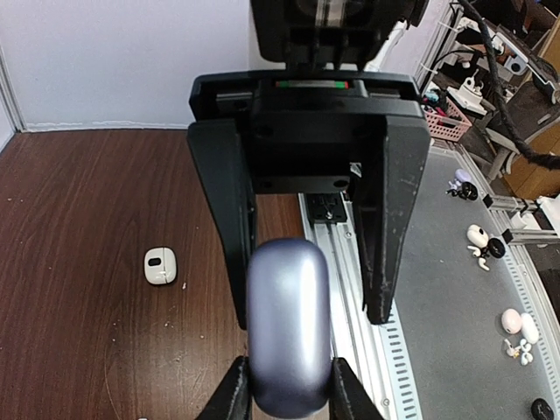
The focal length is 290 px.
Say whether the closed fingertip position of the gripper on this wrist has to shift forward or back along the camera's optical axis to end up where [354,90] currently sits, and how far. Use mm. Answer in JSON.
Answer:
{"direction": "forward", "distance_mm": 18}

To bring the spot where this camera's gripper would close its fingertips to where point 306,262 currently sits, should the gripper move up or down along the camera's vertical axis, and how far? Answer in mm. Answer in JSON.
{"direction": "up", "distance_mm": 40}

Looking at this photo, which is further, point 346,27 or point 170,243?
point 170,243

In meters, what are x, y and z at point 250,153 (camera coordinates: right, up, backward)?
(-0.018, 0.032, -0.141)

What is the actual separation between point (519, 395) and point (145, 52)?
973 millimetres

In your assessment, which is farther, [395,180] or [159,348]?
[159,348]

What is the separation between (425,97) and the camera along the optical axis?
0.837 metres

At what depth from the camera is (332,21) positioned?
6.3 cm

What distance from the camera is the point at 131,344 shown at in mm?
316

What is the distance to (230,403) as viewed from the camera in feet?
0.214

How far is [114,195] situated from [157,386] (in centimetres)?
32.5

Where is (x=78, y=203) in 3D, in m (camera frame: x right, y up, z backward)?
(-0.366, 0.027, -0.427)

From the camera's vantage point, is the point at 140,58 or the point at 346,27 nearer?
the point at 346,27

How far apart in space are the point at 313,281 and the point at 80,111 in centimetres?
75.9

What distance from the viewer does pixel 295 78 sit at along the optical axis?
0.374 ft

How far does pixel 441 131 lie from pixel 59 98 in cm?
104.7

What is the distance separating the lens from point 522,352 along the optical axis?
39.1 cm

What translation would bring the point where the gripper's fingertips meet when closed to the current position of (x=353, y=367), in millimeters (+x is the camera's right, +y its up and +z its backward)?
(87, -147, -262)

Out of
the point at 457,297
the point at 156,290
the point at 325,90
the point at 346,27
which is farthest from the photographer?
the point at 457,297

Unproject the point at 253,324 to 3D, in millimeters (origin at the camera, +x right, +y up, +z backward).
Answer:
(-10, -31, -84)

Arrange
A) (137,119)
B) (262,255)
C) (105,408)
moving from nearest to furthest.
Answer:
(262,255)
(105,408)
(137,119)

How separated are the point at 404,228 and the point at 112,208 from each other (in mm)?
474

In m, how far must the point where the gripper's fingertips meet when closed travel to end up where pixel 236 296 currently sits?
0.033

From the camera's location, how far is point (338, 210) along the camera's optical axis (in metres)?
0.517

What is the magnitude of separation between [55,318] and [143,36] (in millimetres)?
533

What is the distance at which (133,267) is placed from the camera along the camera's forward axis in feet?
1.257

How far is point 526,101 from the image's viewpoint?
1.281 metres
